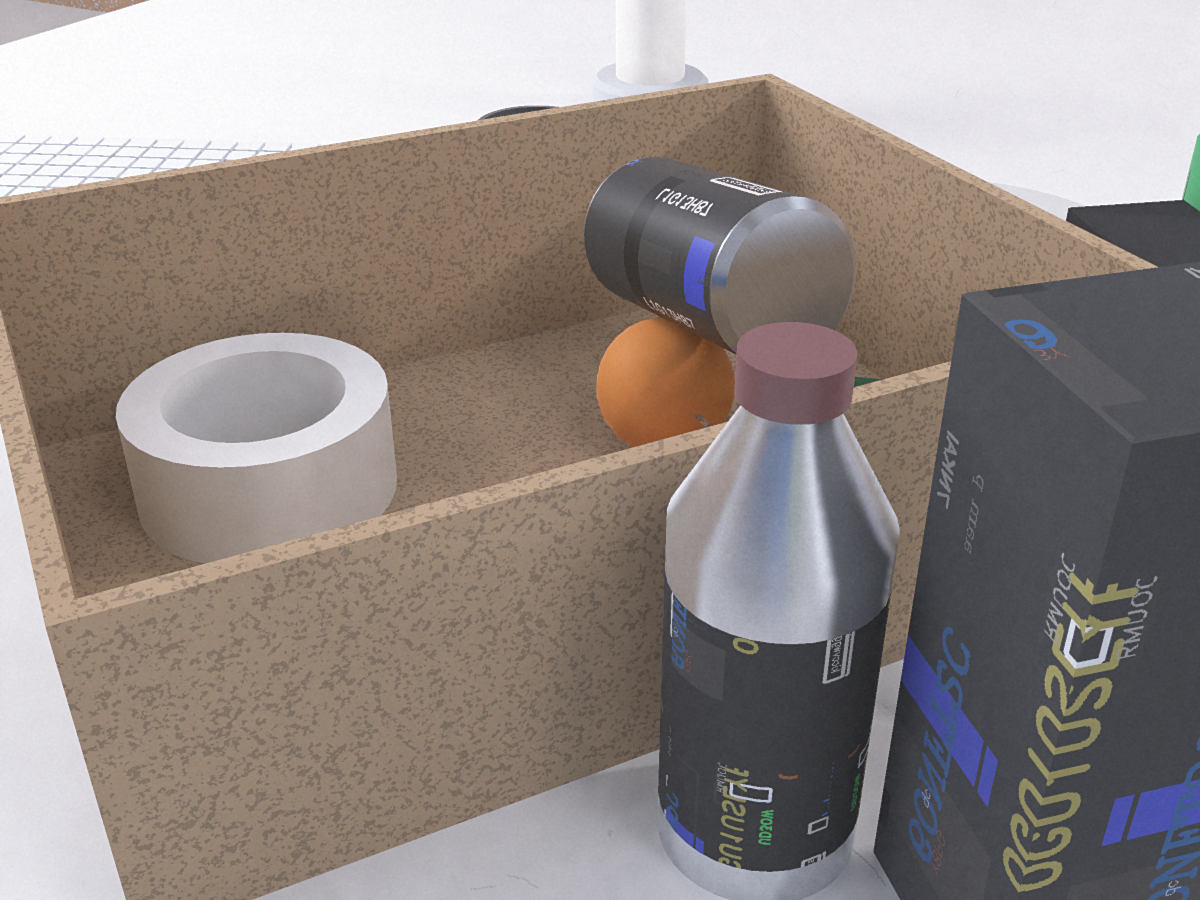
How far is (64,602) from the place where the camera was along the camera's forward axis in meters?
0.335

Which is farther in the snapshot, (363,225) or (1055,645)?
(363,225)

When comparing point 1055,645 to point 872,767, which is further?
point 872,767

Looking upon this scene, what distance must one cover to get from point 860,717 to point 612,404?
0.776ft

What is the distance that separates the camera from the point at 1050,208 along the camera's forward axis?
2.667ft

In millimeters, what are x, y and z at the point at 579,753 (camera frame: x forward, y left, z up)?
(438, 7, -100)

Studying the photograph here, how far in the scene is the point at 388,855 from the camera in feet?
1.371

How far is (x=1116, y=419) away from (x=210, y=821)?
26.8cm

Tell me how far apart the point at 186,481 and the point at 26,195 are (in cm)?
15.1

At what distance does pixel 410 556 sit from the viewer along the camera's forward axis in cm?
36.7

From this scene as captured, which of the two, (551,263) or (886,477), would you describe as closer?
(886,477)

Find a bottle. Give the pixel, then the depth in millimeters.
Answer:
[773, 628], 344 millimeters

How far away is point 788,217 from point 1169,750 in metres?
0.251

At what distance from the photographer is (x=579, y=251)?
27.29 inches

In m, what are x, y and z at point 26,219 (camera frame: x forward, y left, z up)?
(0.561, 0.241, 0.097)

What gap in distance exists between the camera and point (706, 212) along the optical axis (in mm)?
516

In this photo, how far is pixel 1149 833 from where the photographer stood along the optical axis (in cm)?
33.1

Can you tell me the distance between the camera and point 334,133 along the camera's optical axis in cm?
97.8
